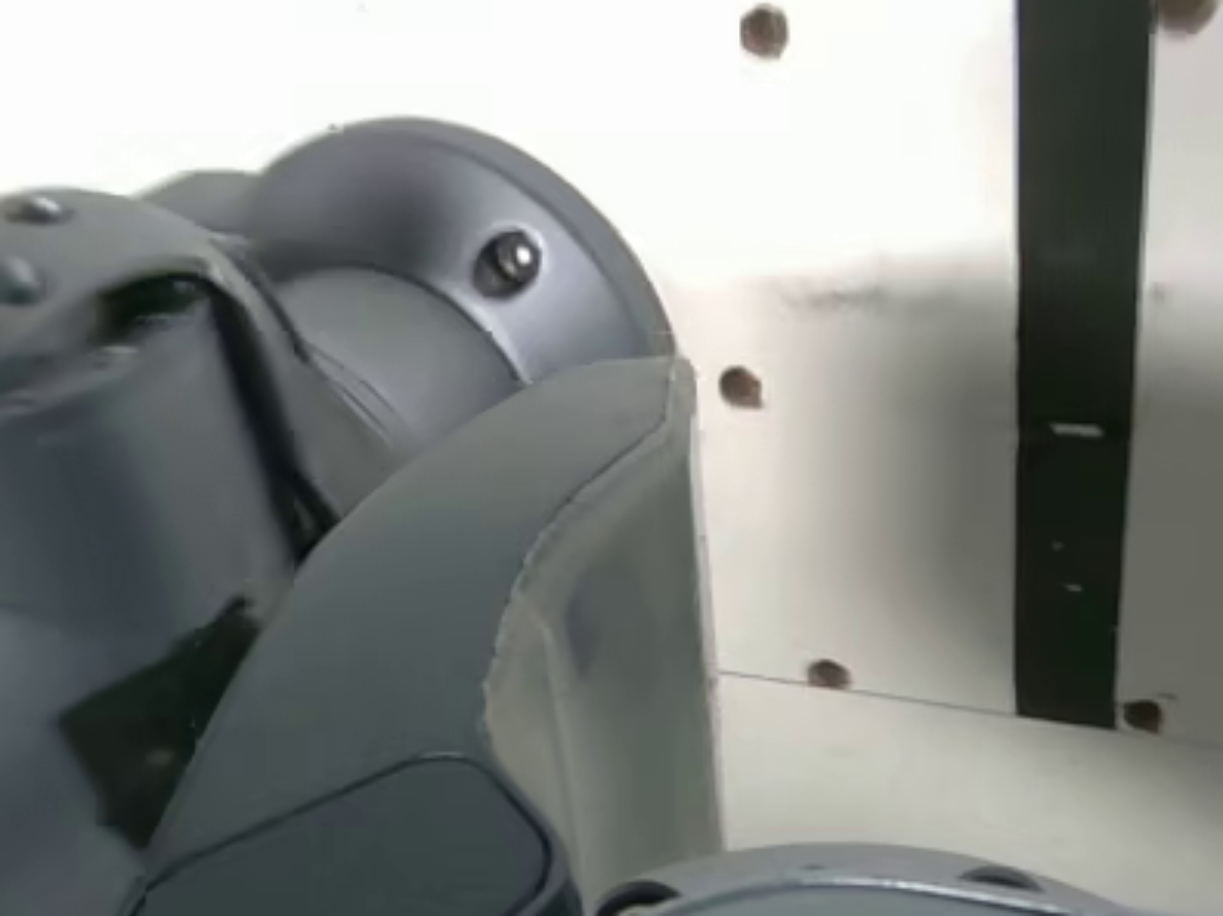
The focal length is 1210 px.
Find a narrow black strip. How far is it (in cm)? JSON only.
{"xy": [1085, 323], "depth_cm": 20.4}
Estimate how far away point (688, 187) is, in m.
0.217
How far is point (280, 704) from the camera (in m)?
0.079
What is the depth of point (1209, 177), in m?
0.185
